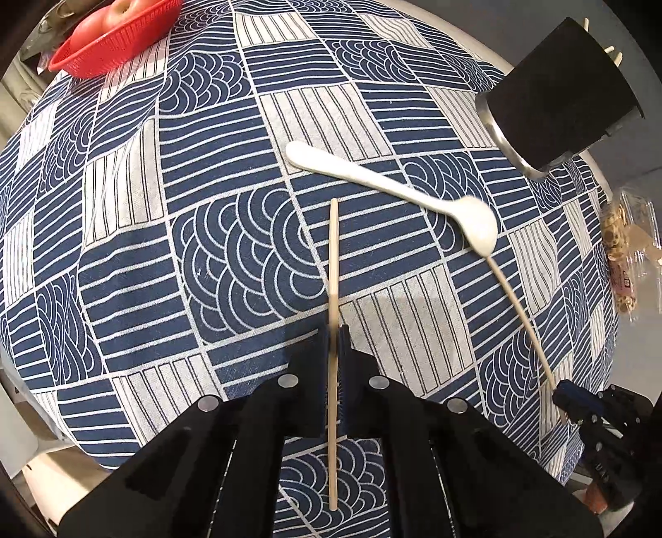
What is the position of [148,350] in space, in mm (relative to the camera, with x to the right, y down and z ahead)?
(-99, 45, 108)

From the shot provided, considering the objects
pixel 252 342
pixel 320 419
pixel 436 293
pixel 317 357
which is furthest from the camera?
pixel 436 293

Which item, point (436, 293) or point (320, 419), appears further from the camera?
point (436, 293)

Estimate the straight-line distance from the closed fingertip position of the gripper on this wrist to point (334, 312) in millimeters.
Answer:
13

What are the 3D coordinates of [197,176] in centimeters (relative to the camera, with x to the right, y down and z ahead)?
(-7.8, -5.4, 12.8)

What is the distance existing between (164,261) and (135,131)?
10.6cm

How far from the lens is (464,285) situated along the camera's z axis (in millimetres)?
151

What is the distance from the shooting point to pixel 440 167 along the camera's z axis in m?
0.162

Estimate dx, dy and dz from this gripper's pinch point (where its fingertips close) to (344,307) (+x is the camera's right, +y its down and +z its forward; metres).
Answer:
(0.008, -0.015, 0.003)

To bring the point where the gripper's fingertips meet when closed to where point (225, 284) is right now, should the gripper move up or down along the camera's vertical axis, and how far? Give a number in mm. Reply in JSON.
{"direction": "up", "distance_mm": 27}

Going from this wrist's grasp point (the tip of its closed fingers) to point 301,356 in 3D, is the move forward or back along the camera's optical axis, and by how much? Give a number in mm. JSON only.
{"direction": "back", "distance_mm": 39}

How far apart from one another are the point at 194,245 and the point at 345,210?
8.6cm

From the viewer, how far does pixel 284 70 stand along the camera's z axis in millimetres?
151

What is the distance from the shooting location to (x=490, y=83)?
0.212 meters

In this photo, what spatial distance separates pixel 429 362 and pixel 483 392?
0.195 ft

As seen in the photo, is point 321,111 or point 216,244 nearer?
point 216,244

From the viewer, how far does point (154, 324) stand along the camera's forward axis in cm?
11.2

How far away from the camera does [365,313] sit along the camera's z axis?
5.32 inches

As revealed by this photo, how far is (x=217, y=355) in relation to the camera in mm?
117

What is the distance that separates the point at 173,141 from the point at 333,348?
0.528 ft

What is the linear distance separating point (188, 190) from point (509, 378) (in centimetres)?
25.8

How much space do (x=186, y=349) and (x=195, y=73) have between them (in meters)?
0.202

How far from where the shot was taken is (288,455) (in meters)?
0.114

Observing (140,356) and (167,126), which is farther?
(167,126)

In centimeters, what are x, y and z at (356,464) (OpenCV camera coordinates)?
(1.6, 11.8, 12.0)

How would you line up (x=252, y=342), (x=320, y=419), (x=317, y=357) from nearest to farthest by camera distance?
(x=320, y=419) → (x=317, y=357) → (x=252, y=342)

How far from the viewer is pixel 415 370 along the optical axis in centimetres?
13.6
